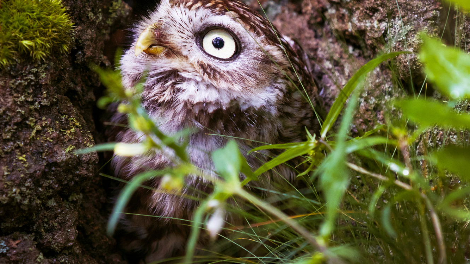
**Planning a pinch grasp: is the owl at (205, 99) narrower than the 14 cm finger gap?**
yes

**Estimate the camera's range to the green grass blade at (351, 88). Reply in plain English.**
In this image, the depth of the green grass blade at (351, 88) is roughly 16.8 cm.

